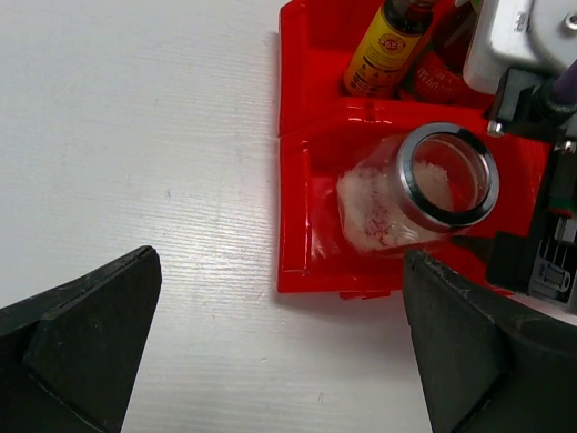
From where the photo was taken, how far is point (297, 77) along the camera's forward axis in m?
0.332

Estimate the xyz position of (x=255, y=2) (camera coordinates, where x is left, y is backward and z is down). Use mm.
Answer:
(30, -393, -195)

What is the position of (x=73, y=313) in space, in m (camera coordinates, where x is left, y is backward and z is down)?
(0.046, -0.093, 0.021)

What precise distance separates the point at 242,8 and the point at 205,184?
172mm

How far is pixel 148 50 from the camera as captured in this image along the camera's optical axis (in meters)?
0.363

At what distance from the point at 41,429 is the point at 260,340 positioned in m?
0.240

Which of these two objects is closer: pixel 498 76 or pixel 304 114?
pixel 498 76

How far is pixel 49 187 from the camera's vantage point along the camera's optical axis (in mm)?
320

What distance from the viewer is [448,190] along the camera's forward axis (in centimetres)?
26.9

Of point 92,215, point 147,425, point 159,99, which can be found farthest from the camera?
point 159,99

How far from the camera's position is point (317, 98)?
37.3 cm

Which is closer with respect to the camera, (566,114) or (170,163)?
(566,114)

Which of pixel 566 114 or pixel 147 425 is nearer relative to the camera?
pixel 566 114

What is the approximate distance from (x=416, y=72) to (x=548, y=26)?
0.226m

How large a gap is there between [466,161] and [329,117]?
3.76 inches

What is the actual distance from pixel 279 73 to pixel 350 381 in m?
0.257

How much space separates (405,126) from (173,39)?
21.3 centimetres

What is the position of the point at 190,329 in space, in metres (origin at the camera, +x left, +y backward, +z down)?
(0.069, -0.310, 0.080)

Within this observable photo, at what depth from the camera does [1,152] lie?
32.1 cm

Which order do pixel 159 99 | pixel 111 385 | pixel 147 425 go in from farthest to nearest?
pixel 159 99 → pixel 147 425 → pixel 111 385

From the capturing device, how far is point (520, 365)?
7.0 centimetres

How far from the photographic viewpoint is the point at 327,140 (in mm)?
310

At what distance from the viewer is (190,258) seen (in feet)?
1.061
